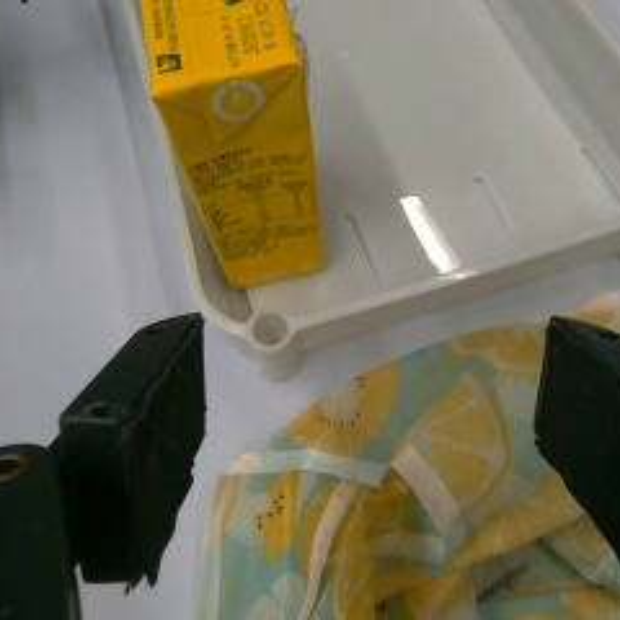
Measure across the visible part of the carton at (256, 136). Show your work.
Real span ~ 4.0 cm
Edges: (174, 148), (310, 129)
Span in the image = sqrt((310 - 174)**2 + (148 - 129)**2) = 137 px
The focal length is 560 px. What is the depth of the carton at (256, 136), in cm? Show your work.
Distance = focal length * real span / span in the image = 560 * 4.0 / 137 = 16.4 cm
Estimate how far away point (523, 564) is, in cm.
18.4
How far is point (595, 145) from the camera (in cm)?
26.8
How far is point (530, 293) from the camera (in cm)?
23.9
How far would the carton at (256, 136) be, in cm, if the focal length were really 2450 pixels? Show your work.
Distance = focal length * real span / span in the image = 2450 * 4.0 / 137 = 71.5 cm
